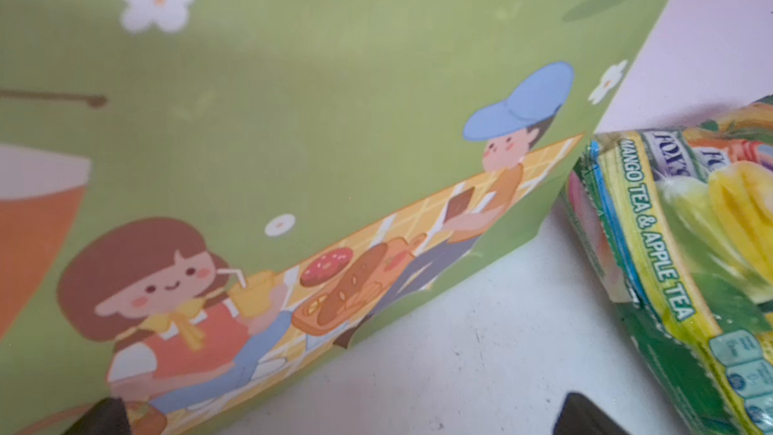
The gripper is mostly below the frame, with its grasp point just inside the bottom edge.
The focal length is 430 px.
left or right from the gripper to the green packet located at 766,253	Right.
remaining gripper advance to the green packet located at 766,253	2.2 in.
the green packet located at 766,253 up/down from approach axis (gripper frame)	Up 0.1 in.
